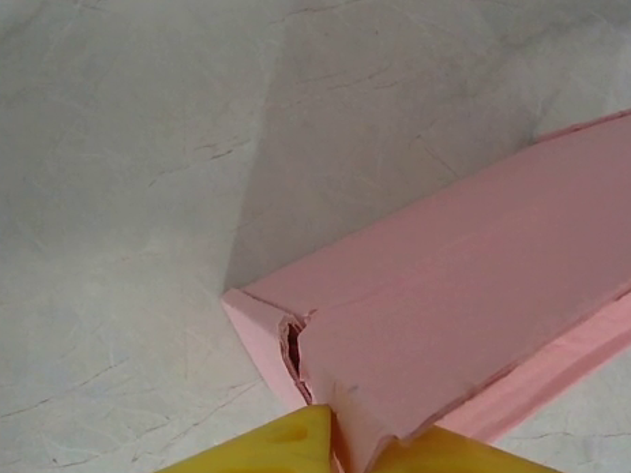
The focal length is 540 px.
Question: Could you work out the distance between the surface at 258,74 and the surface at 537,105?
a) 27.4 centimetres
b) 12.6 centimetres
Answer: b

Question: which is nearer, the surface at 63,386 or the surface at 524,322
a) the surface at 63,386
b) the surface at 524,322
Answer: b

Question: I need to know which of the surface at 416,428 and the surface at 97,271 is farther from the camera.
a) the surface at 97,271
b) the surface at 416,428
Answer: a

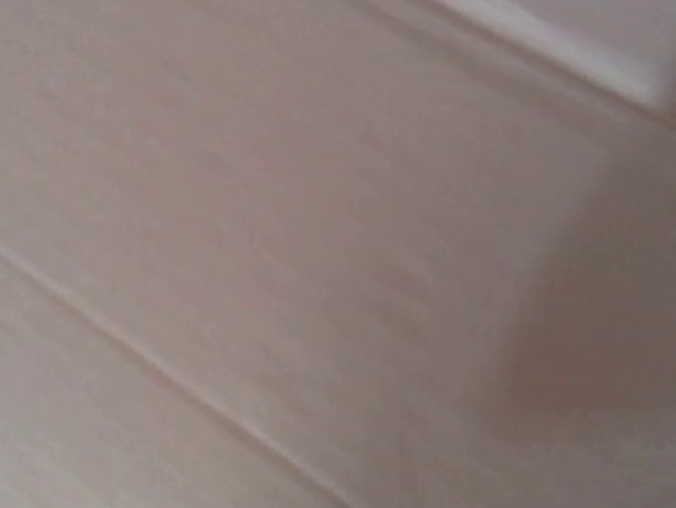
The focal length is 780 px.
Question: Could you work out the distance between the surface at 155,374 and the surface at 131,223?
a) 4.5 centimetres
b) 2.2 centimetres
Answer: b

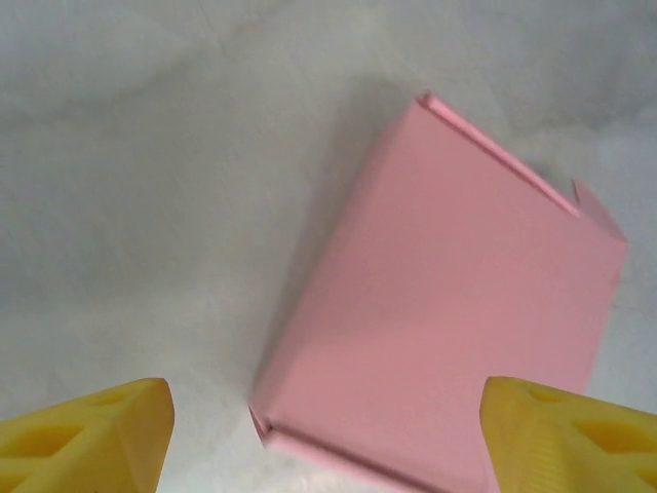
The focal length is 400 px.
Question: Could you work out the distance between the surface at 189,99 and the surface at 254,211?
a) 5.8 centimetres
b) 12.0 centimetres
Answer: a

